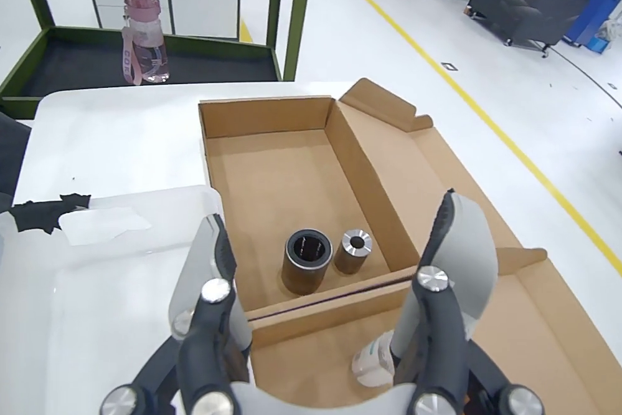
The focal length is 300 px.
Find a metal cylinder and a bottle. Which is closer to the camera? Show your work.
Metal cylinder: pixel (307, 251), depth ~ 34.4 cm
Bottle: pixel (144, 41), depth ~ 72.1 cm
Depths: 34.4 < 72.1
Answer: metal cylinder
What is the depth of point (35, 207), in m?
0.255
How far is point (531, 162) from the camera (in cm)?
177.8
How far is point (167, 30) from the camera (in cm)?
160.0
